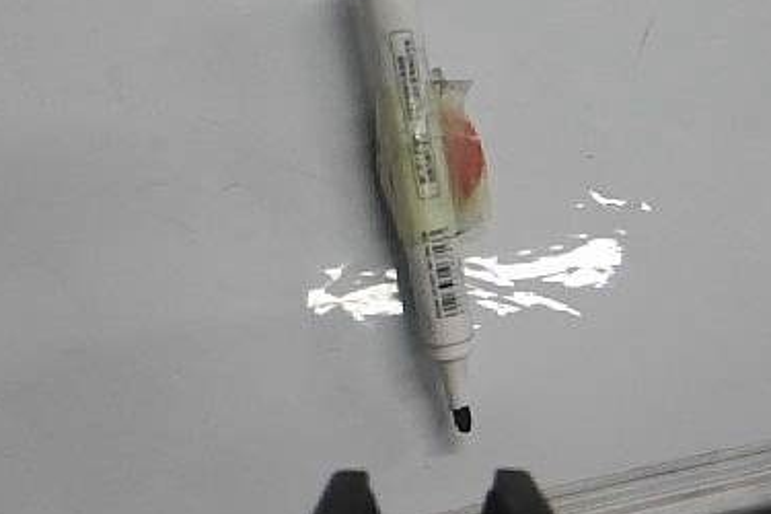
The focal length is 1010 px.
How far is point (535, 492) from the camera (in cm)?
10.8
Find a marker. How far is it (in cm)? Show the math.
Pixel: (412, 132)
Opposite edges: (379, 182), (448, 172)
Size in the image = sqrt((448 - 379)**2 + (182 - 172)**2) = 70 px
Real size ~ 1.9 cm
Depth = focal length * real size / size in the image = 1010 * 1.9 / 70 = 27.4 cm
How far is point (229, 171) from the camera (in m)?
0.279
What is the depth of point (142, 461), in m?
0.276
